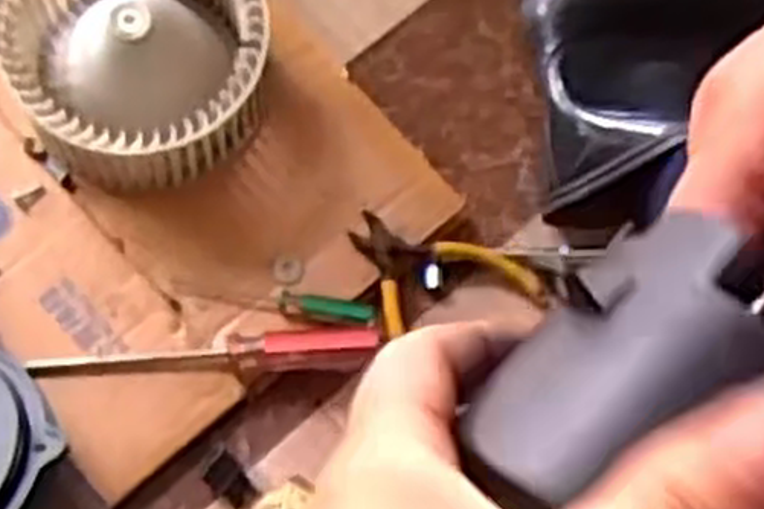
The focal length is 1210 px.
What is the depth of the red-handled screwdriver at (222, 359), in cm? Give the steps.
Edges: (26, 363), (377, 352)
Real span across the line of sight: about 19.7 cm
Apparent span = sqrt((377 - 26)^2 + (363 - 352)^2) = 351 px
Distance from the camera = focal length * real span / apparent span = 1210 * 19.7 / 351 = 67.9 cm
